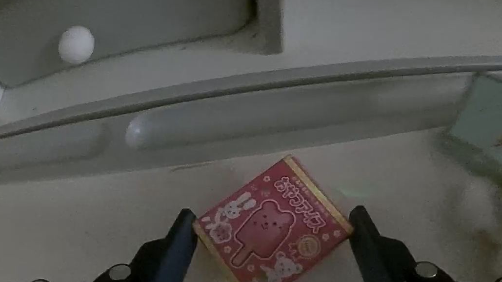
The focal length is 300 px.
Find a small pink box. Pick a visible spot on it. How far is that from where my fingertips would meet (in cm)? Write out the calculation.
Where the fingertips would meet: at (267, 217), depth: about 13.1 cm
Small pink box: at (278, 225), depth: about 10.8 cm
Forward = object depth - fingertip depth = 10.8 - 13.1 = -2.3 cm
Right of the fingertips: about 0.4 cm
Down from the fingertips: about -0.3 cm
Distance = sqrt(forward^2 + right^2 + down^2) = sqrt((-2.3)^2 + 0.4^2 + (-0.3)^2) = 2.4 cm
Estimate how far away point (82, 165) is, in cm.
16.9
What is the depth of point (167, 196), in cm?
15.6
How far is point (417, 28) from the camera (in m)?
0.214
